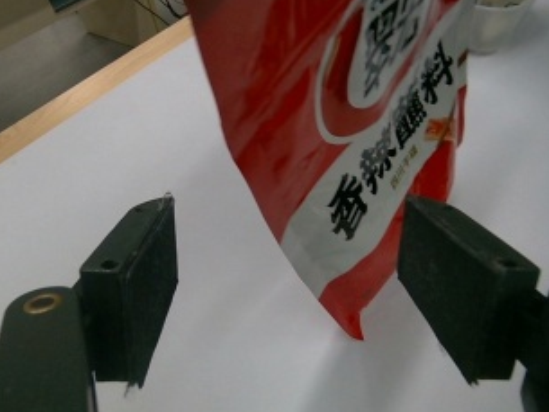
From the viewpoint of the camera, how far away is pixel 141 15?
159.6 centimetres

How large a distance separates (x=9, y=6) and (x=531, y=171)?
1468 mm

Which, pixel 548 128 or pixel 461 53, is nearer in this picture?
pixel 461 53

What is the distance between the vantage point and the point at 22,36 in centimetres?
123.0

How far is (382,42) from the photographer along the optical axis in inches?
5.55

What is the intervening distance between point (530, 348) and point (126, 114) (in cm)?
39.9

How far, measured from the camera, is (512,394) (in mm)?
207

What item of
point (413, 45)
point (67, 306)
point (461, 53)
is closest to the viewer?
point (67, 306)

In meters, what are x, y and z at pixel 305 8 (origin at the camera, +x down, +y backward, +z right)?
(-0.054, -0.106, 0.008)

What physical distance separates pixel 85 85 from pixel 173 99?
158mm

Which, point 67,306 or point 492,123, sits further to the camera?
point 492,123

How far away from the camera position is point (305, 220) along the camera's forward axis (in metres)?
0.149

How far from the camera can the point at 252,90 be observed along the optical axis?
105 millimetres

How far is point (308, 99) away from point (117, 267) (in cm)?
8.0

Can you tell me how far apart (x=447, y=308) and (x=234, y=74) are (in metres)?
0.074

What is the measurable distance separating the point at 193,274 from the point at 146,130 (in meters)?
0.178

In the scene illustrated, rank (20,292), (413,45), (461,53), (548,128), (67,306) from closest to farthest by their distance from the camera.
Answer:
(67,306) → (413,45) → (461,53) → (20,292) → (548,128)

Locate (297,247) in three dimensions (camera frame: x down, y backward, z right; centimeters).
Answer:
(1.6, -15.3, 0.9)

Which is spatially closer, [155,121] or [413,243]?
[413,243]

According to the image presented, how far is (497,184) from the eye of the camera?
29.4 centimetres

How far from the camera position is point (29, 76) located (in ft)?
5.526

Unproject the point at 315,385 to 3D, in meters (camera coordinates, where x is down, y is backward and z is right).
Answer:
(0.098, -0.216, 0.022)

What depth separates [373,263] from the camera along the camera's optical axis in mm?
206
